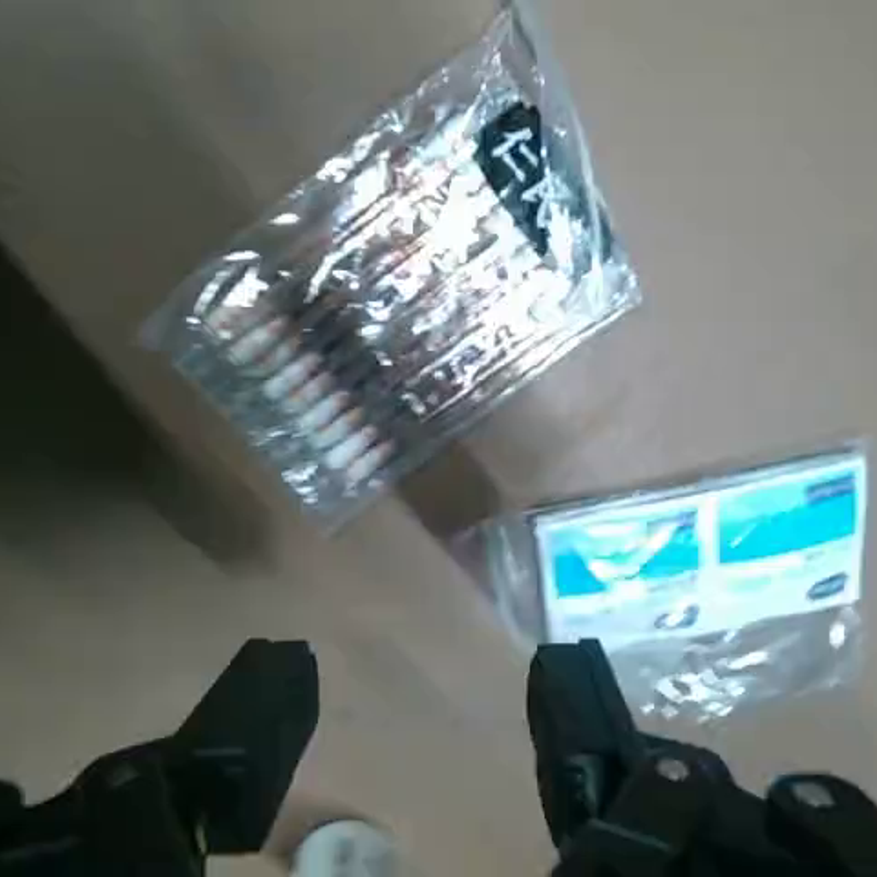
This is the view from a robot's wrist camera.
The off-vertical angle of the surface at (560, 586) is 85°.
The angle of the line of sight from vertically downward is 20°.
